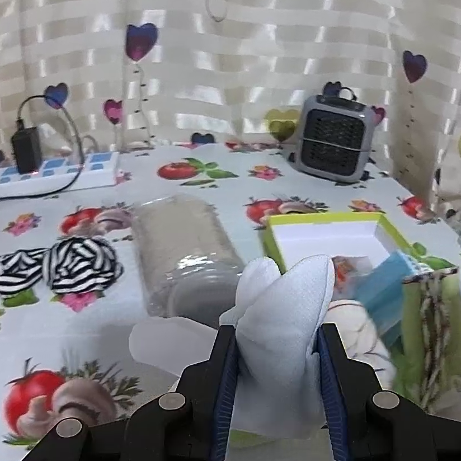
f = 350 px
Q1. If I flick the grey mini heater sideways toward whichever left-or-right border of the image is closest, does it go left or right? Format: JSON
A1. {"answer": "right"}

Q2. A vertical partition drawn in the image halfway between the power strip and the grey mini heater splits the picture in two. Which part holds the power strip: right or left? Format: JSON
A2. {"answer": "left"}

